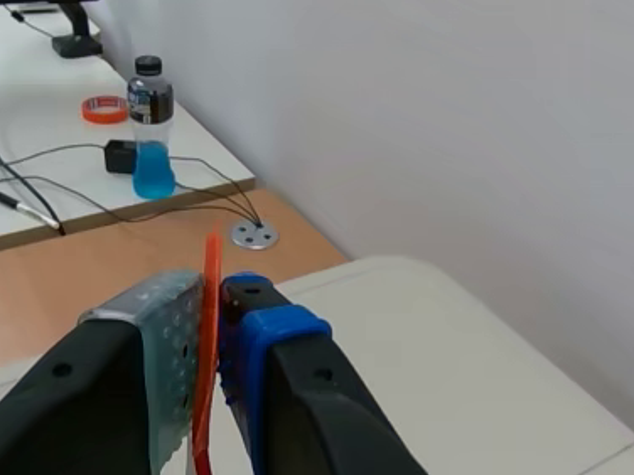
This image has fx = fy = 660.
- Which of the surface at column 236, row 330 and the surface at column 230, row 105 is the camera farther from? Answer in a sentence.
- Comparing how far the surface at column 236, row 330 and the surface at column 230, row 105 are from the camera, the farther is the surface at column 230, row 105.
- Distance between the surface at column 351, row 336 and the surface at column 117, row 80 please
Reply in plain English.
- Straight-line distance, the surface at column 351, row 336 to the surface at column 117, row 80: 105.6cm.
- Depth check: is the surface at column 493, row 176 in front of the surface at column 425, row 359 from the camera's point of view?
- Nope.
- The surface at column 437, row 359 or the surface at column 117, row 80, farther from camera? Answer in a sentence.
- Ranking the surface at column 437, row 359 and the surface at column 117, row 80 by depth, the farther comes out as the surface at column 117, row 80.
- Tell me the distance between the camera and the surface at column 351, row 336. Answer in a sentence.
- The scene depth at the surface at column 351, row 336 is 54.6cm.
- Work out how far the surface at column 236, row 330 is from the surface at column 437, row 359. Answer in a sentence.
- The surface at column 437, row 359 lies at a distance from the surface at column 236, row 330 of about 44.8cm.
